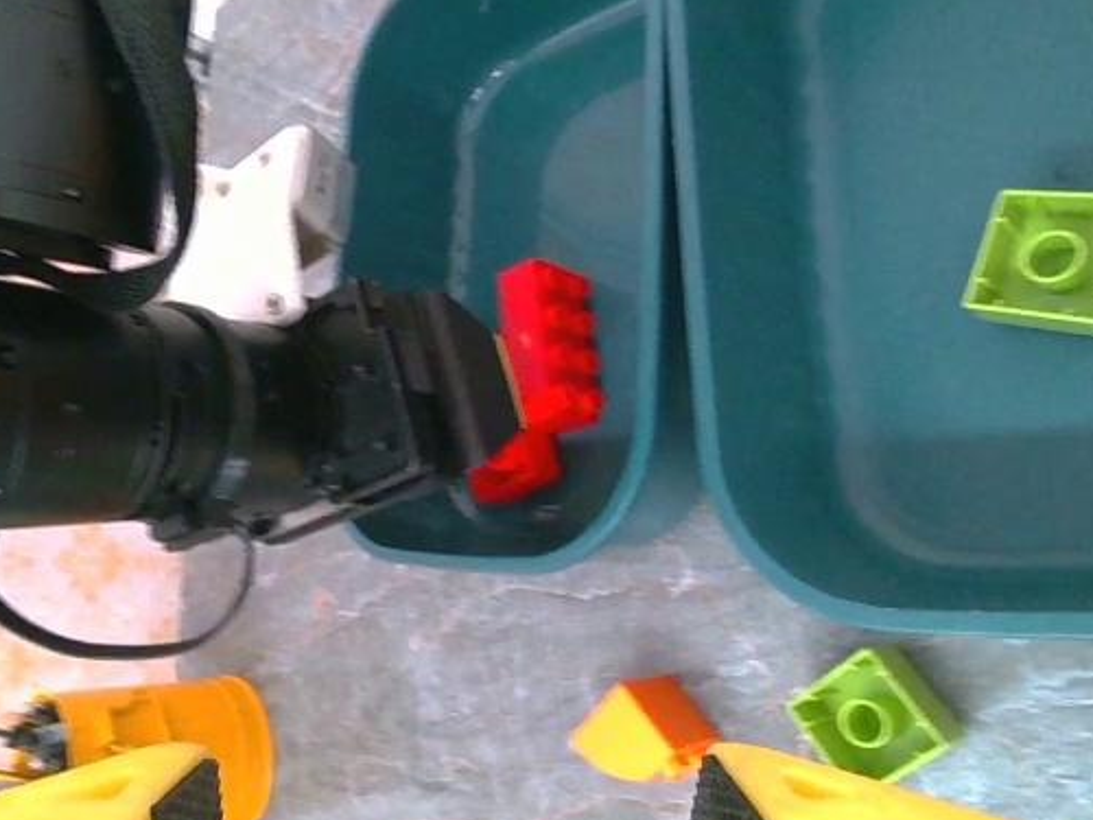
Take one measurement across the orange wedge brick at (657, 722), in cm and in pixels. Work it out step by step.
Real span ≈ 3.9 cm
Opposite edges: (612, 778), (683, 692)
Span in the image = √((683 - 612)² + (778 - 692)²) = 112 px
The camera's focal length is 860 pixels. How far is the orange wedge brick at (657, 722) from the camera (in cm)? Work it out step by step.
Distance = focal length · real span / span in the image = 860 · 3.9 / 112 = 29.9 cm
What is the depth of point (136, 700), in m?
0.460
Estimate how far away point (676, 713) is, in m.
0.291
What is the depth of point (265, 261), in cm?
25.8
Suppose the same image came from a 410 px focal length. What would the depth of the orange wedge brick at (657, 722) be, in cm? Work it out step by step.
Distance = focal length · real span / span in the image = 410 · 3.9 / 112 = 14.3 cm
